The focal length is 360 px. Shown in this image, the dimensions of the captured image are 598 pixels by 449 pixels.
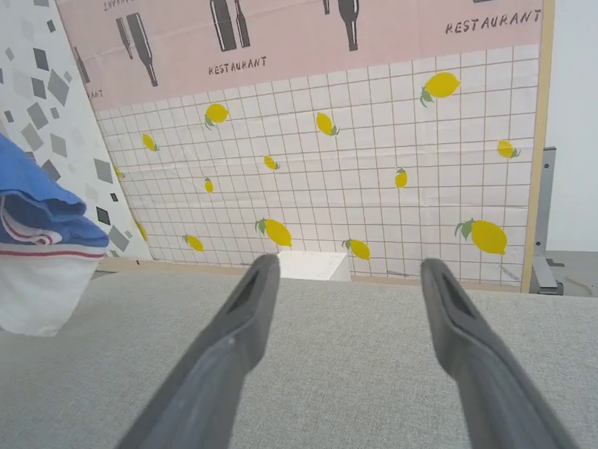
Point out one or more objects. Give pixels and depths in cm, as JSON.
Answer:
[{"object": "white sleeve", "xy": [19, 292], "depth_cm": 40.1}, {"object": "backdrop panel", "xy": [344, 170], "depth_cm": 89.5}]

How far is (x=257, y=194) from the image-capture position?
3.435 feet

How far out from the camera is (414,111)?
76.9cm

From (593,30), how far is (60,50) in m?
1.424

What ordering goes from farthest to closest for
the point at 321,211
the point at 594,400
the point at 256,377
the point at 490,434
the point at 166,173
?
the point at 166,173 → the point at 321,211 → the point at 256,377 → the point at 594,400 → the point at 490,434

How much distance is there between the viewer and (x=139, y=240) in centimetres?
135.8

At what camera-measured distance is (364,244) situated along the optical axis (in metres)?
0.954

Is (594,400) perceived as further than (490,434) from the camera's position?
Yes

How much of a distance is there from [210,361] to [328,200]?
0.886 meters

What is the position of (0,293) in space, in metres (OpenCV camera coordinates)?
(-0.313, 0.073, 0.397)

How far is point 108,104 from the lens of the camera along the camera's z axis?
1148 millimetres

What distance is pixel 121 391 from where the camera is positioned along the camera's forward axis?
337mm

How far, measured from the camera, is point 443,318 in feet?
0.264

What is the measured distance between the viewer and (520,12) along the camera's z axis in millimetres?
619

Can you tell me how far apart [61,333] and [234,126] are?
2.190 feet

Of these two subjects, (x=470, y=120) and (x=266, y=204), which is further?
(x=266, y=204)

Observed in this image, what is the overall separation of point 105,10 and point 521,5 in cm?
102.5

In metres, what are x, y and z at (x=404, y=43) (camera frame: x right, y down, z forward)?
(0.220, -0.379, 0.728)
